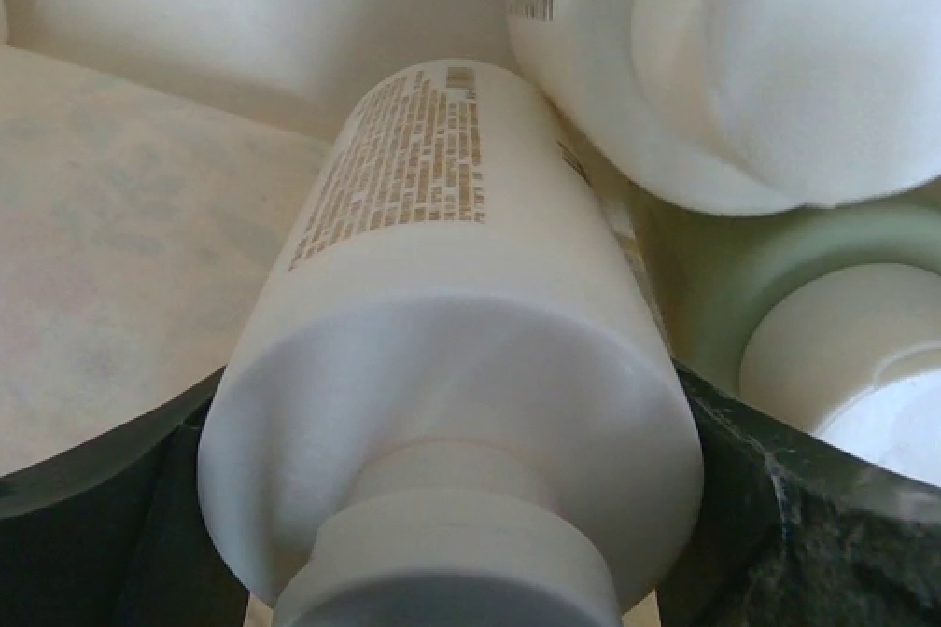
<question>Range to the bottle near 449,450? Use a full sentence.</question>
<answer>The bottle near 449,450 has a depth from the camera of 8.1 centimetres.</answer>
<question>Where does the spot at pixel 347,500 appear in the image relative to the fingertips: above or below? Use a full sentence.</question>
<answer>In the image, the spot at pixel 347,500 is below the fingertips.</answer>
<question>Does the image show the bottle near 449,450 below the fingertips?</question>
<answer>Yes.</answer>
